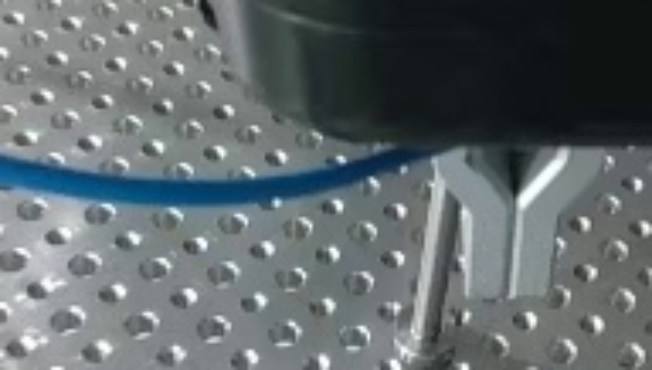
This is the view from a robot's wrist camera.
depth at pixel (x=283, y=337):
11.8 inches
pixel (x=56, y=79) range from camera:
14.4 inches
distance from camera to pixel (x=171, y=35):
15.1 inches
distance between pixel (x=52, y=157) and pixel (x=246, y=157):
2.4 inches
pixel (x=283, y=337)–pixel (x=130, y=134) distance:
3.7 inches
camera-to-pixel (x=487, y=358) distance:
11.4 inches
